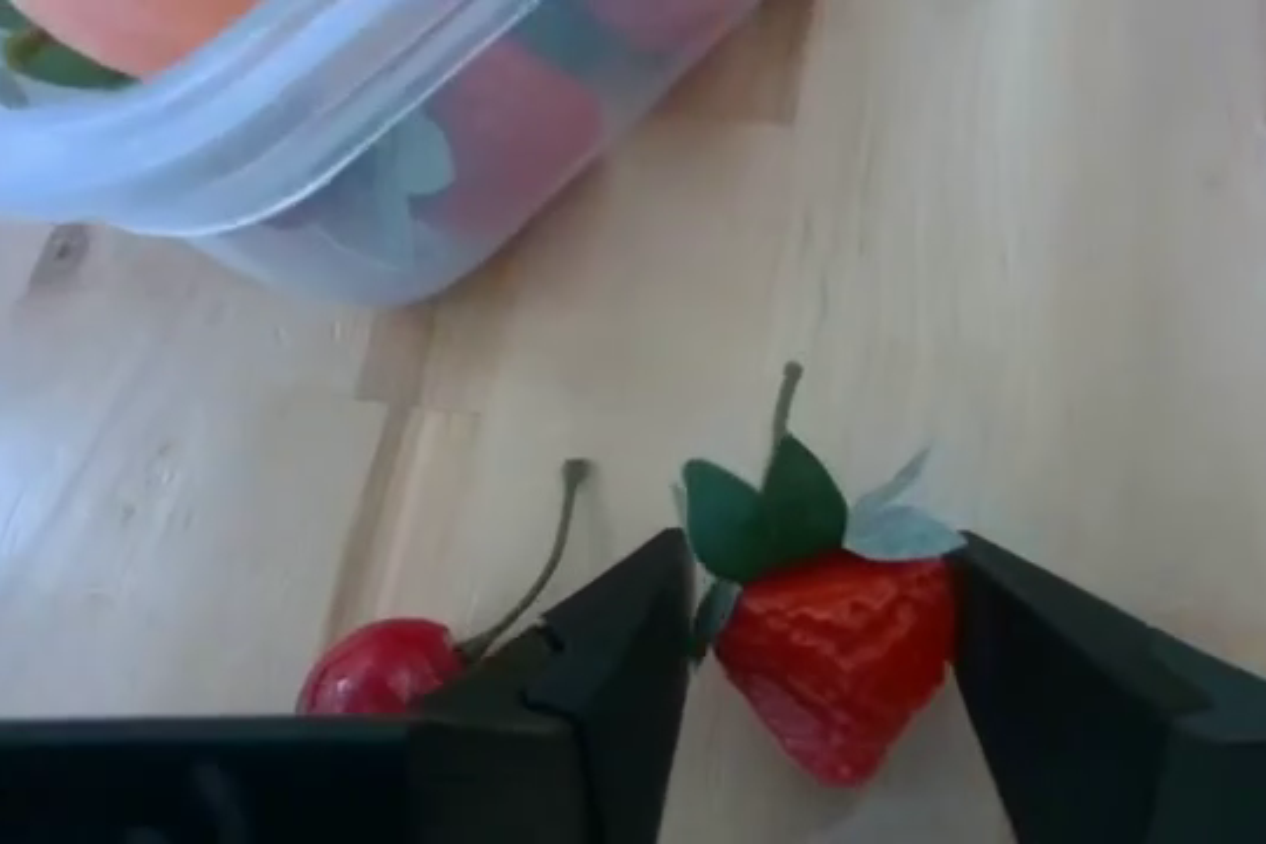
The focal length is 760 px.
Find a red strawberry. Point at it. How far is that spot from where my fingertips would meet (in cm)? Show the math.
Where the fingertips would meet: at (820, 560), depth ≈ 11.0 cm
Red strawberry: at (833, 643), depth ≈ 9.7 cm
Ahead = object depth − fingertip depth = 9.7 − 11.0 = -1.3 cm
Right of the fingertips ≈ 0.1 cm
Down from the fingertips ≈ 0.9 cm
Total distance = √(ahead² + right² + down²) = √((-1.3)² + 0.1² + 0.9²) = 1.6 cm
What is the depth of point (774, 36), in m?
0.155
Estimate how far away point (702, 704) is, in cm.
11.4
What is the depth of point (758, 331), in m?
0.134
